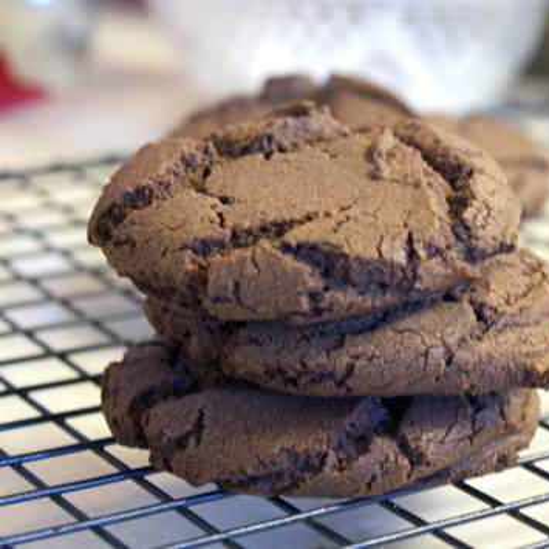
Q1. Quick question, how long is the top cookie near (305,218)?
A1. Measured along its longest side, the top cookie near (305,218) is about 7.4 centimeters.

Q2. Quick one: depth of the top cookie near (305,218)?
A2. Relative to the camera, the top cookie near (305,218) sits at a depth of 33.2 centimeters.

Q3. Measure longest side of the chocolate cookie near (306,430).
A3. In real life, the chocolate cookie near (306,430) is about 7.2 centimeters long.

